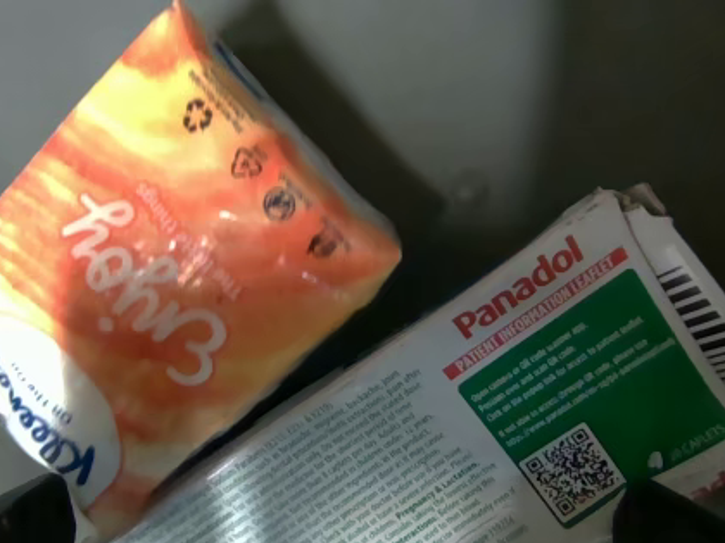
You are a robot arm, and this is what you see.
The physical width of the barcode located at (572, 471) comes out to 0.5 inches.
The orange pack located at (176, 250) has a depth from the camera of 3.3 inches.
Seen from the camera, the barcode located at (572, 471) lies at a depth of 3.6 inches.
